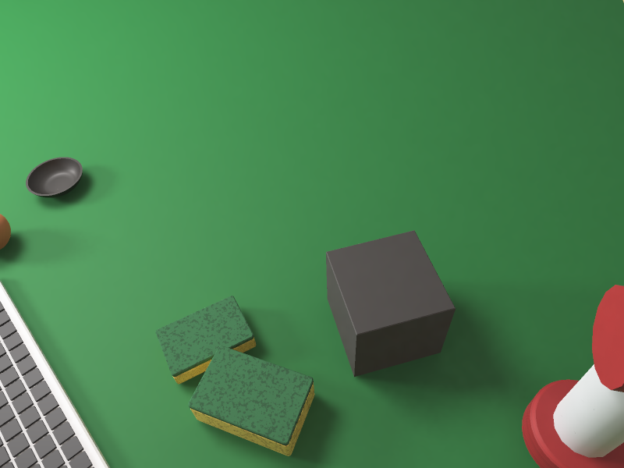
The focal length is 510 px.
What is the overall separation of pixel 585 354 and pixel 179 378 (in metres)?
0.430

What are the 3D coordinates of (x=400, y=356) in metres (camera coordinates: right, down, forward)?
(0.092, 0.128, 0.530)

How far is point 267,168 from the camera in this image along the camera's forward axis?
744mm

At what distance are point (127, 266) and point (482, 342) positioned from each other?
0.434 m

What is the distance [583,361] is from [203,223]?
479mm

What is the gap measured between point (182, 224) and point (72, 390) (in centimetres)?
24.2

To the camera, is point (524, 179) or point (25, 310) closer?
point (25, 310)

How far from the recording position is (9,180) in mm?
750

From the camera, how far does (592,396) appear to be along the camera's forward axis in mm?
397

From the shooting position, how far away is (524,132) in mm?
770

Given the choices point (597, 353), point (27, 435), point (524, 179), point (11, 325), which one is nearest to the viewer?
point (597, 353)

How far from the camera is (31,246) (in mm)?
670

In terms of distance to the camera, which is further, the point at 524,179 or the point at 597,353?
the point at 524,179

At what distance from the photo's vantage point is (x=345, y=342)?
0.538 m

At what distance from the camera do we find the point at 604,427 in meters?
0.399

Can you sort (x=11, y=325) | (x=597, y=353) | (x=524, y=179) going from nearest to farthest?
(x=597, y=353) < (x=11, y=325) < (x=524, y=179)

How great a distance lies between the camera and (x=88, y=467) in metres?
0.477

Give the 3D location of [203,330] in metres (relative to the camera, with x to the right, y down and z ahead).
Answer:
(-0.117, 0.104, 0.553)

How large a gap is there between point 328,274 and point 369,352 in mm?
93

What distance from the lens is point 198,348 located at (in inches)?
21.24

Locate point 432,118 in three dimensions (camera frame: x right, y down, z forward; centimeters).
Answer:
(18.9, -18.0, 79.9)

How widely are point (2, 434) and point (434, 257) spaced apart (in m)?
0.502

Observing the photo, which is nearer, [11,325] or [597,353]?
[597,353]
